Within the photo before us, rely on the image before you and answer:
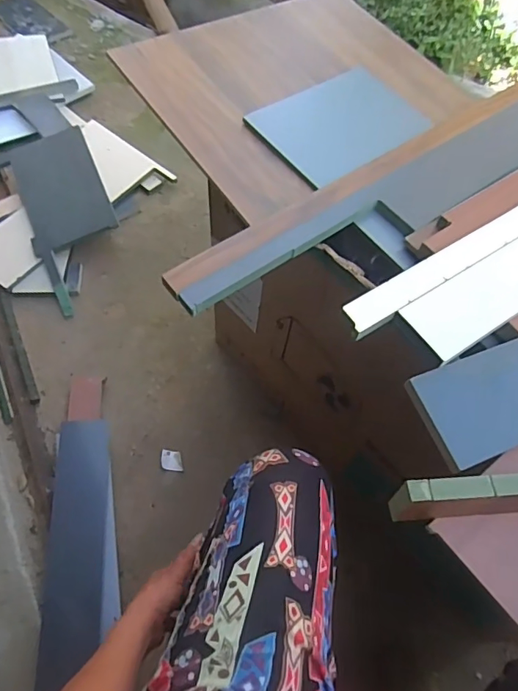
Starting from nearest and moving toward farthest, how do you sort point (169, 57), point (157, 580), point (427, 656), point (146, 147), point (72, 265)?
point (157, 580)
point (169, 57)
point (427, 656)
point (72, 265)
point (146, 147)

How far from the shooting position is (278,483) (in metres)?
0.49

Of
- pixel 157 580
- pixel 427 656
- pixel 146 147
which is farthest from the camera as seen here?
pixel 146 147

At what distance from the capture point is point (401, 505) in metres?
0.44

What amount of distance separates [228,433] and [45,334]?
1.696 feet

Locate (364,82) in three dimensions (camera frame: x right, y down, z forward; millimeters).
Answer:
(166, -414, 775)

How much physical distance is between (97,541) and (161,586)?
427 millimetres

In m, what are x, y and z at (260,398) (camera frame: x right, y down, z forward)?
(0.004, 0.123, 1.139)

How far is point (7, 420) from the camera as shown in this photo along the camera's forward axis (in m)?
1.08

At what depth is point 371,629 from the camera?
0.86 metres

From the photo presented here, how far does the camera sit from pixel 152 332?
1.23m

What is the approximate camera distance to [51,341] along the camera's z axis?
119.0 centimetres

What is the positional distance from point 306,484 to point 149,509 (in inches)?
23.48

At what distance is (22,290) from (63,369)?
0.26 meters

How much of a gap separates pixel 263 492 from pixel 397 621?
0.57m

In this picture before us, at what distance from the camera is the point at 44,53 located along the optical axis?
66.18 inches

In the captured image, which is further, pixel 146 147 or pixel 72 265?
pixel 146 147

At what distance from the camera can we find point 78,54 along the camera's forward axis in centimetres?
189.5

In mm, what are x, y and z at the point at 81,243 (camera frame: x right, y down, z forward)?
(-479, -274, 1326)

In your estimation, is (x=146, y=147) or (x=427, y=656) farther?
(x=146, y=147)

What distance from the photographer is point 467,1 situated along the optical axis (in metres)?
1.70

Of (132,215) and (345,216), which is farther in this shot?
(132,215)

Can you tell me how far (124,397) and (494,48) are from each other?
1809 mm
